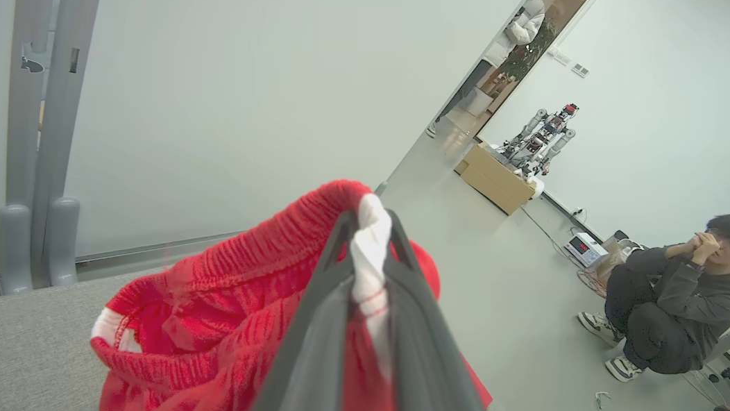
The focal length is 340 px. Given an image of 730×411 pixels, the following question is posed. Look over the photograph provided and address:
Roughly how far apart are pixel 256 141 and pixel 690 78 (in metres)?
3.76

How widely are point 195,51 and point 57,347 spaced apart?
41.7 cm

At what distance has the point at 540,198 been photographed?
346.2 centimetres

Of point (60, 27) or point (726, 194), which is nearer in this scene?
point (60, 27)

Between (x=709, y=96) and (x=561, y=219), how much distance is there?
1.53 metres

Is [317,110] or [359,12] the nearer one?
[359,12]

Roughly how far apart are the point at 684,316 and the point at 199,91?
6.685 ft

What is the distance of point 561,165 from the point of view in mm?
3366

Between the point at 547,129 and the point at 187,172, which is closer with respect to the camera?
the point at 187,172

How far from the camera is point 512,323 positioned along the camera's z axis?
1530 millimetres

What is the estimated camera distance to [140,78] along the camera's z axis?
0.47 metres

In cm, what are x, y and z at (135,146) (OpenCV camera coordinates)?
(-37.6, -9.8, 53.8)

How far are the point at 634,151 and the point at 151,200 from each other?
3.77m

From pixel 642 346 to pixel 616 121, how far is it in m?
2.34

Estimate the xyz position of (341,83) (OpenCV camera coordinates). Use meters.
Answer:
(-0.051, -0.273, 0.745)

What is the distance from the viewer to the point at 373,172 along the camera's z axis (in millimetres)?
1139

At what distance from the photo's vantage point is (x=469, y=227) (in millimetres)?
2084

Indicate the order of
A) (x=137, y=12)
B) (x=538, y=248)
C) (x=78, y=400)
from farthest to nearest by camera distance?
(x=538, y=248)
(x=137, y=12)
(x=78, y=400)

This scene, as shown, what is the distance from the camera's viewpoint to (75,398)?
0.874ft

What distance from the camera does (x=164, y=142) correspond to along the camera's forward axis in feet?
1.86

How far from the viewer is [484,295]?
1.59 meters

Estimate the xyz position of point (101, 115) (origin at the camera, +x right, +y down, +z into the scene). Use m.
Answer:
(-0.383, -0.131, 0.470)

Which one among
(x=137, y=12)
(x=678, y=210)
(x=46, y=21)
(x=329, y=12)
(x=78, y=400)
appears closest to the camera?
(x=78, y=400)
